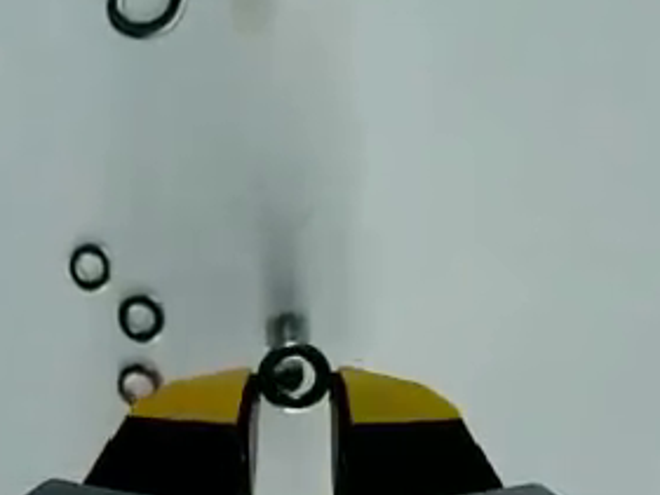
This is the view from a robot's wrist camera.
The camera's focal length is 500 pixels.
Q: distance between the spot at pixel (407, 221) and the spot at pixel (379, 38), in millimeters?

Best guess: 77 millimeters.

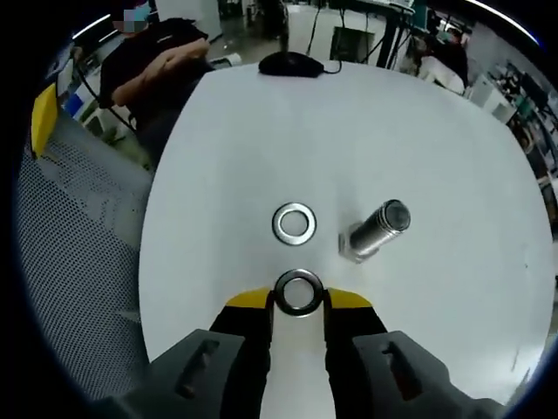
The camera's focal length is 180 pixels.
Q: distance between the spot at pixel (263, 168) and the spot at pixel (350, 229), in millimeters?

Best guess: 100 millimeters.

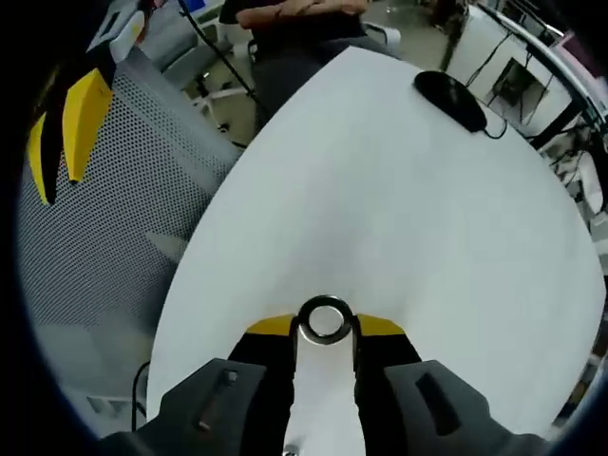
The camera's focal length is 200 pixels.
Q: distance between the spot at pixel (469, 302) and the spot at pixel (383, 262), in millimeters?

Best guess: 106 millimeters.

